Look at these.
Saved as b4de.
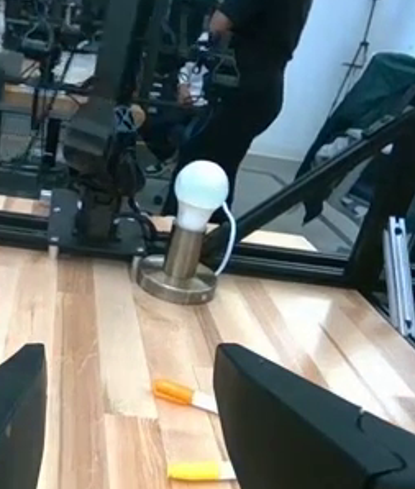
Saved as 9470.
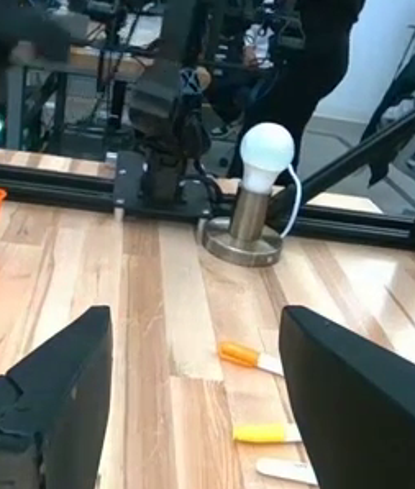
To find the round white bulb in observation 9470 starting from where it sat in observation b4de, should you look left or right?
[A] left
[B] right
B

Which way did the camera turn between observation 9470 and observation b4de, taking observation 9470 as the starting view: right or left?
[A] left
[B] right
B

